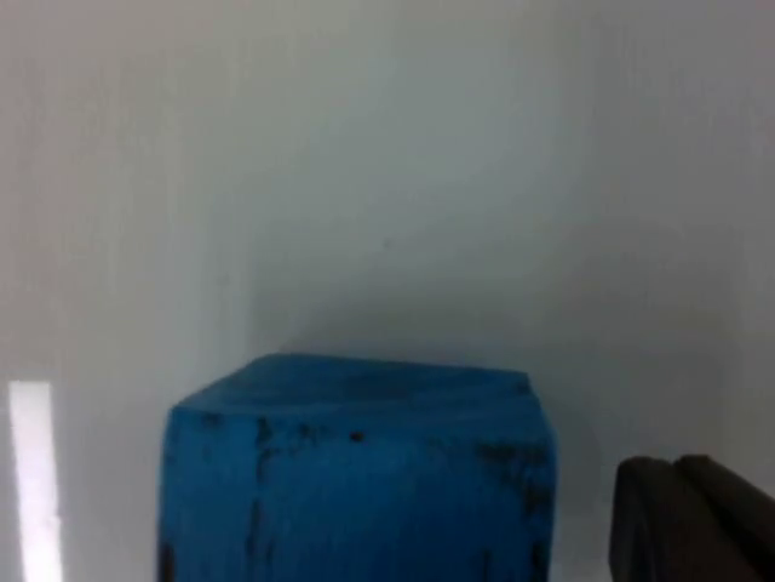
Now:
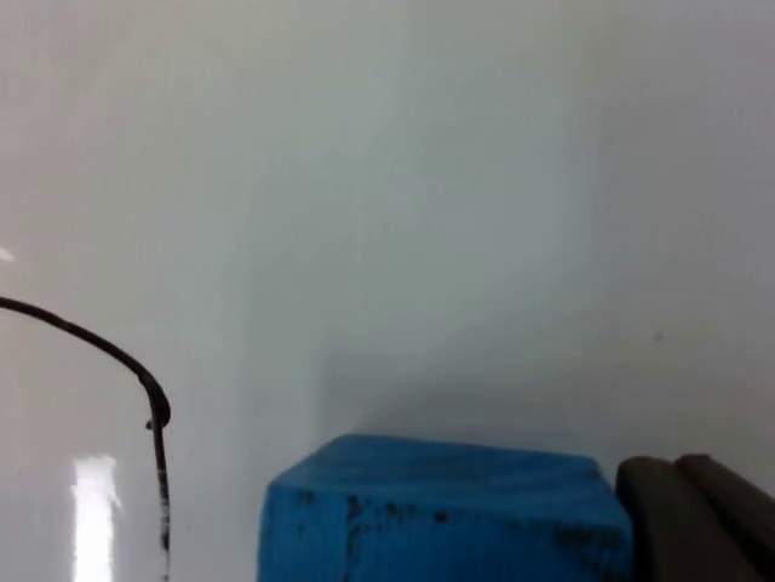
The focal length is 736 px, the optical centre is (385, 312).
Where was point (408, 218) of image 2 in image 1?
[143, 133]
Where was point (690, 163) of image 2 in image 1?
[421, 72]
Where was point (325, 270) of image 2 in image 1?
[60, 191]
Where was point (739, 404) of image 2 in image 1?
[467, 320]
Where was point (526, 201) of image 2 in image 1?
[261, 115]
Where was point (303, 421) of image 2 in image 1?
[46, 349]
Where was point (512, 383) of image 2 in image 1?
[253, 306]
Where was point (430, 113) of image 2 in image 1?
[160, 17]
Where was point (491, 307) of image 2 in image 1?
[230, 227]
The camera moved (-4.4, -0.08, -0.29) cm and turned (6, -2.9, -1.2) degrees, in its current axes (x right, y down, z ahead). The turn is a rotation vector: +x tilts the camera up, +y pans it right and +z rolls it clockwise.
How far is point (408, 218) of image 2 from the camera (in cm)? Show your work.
Same point in image 1: (143, 133)
Lens distortion: small
Without the rotation = (143, 133) rotated by (-6, 2.9, 1.2) degrees = (191, 210)
Shift in x = 191 - 408 = -217 px
Pixels from centre = 191 - 385 = -194 px
Depth = (focal length · move right - pixels from centre · move ahead) / shift = (736 · (-4.4) - (-194) · (-0.29)) / (-217) = (-3238.4 - 56.26) / (-217) = -3294.66 / (-217) = 15.2 cm
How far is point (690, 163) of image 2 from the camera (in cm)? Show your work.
Same point in image 1: (421, 72)
Lens distortion: small
Without the rotation = (421, 72) rotated by (-6, 2.9, 1.2) degrees = (461, 155)
Shift in x = 461 - 690 = -229 px
Pixels from centre = 461 - 385 = 76 px
Depth = (focal length · move right - pixels from centre · move ahead) / shift = (736 · (-4.4) - 76 · (-0.29)) / (-229) = (-3238.4 - (-22.04)) / (-229) = -3216.36 / (-229) = 14.0 cm
